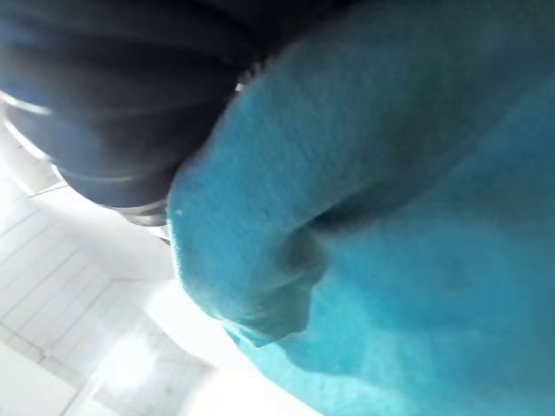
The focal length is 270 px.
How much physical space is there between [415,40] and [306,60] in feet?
0.063

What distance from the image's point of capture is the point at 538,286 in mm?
61

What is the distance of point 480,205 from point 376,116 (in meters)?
0.034

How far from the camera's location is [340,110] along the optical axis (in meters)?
0.050

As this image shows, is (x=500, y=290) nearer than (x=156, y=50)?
No

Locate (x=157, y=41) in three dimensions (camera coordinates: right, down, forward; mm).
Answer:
(-20, -27, 44)

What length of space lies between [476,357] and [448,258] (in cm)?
3.1

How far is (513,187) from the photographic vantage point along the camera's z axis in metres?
0.059

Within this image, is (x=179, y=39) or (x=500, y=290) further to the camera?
(x=500, y=290)

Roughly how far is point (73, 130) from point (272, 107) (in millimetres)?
40

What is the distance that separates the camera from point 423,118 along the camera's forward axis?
5.5cm

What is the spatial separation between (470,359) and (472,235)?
38 mm

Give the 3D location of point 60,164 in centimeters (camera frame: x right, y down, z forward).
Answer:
(-5.0, -1.0, 6.0)

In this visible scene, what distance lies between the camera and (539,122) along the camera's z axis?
55 mm

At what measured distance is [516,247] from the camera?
0.202 ft

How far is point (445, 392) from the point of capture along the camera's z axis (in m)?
0.078

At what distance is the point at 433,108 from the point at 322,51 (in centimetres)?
2.5

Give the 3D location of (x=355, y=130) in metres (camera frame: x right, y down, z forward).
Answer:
(0.015, -0.015, 0.052)

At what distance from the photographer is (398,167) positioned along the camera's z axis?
0.202 feet

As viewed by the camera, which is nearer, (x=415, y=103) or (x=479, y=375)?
(x=415, y=103)

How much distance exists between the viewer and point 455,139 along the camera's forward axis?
5.9 centimetres
